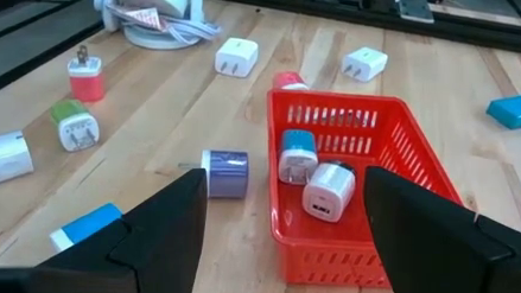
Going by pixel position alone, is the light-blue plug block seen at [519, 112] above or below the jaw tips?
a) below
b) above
b)
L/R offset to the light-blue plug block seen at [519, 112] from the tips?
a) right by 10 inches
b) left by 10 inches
a)
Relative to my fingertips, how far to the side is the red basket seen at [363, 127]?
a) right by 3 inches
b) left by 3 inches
a)
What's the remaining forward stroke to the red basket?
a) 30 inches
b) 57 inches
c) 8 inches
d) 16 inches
c)
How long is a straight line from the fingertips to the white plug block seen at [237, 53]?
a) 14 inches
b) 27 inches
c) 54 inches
a)
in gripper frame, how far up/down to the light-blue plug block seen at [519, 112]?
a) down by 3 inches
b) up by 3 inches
a)
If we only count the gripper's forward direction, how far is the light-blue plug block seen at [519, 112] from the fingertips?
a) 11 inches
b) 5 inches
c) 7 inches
a)
